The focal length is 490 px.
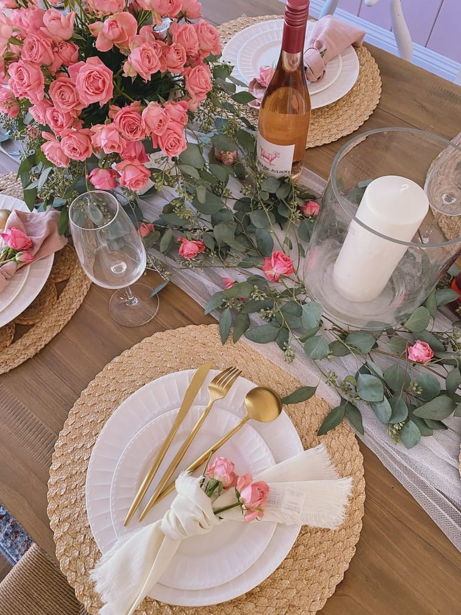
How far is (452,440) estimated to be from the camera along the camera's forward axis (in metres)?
0.65

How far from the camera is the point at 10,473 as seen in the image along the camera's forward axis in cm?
64

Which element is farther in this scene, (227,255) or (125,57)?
(227,255)

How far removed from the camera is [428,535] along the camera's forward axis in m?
0.60

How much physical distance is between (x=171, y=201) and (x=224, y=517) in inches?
19.0

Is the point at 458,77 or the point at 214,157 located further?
the point at 458,77

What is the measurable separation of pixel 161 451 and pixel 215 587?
162 mm

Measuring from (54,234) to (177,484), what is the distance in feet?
1.48

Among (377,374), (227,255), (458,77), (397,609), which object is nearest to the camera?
(397,609)

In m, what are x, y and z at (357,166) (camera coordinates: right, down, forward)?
(0.19, -0.21, 0.73)

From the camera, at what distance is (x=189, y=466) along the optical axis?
606 mm

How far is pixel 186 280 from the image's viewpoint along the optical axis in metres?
0.79

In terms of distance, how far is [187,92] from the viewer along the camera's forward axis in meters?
0.67

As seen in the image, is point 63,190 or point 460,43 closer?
point 63,190

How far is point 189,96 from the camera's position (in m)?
0.66

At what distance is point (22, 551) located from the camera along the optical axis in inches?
51.4

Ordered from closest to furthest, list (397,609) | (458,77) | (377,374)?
1. (397,609)
2. (377,374)
3. (458,77)

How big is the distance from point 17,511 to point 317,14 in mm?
2645

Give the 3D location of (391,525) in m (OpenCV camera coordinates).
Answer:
(0.20, 0.27, 0.60)

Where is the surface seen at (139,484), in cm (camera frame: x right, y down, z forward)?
(-11, 22, 60)

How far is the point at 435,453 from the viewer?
0.64 metres

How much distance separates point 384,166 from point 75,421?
23.0 inches

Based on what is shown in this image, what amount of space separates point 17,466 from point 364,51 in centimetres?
105
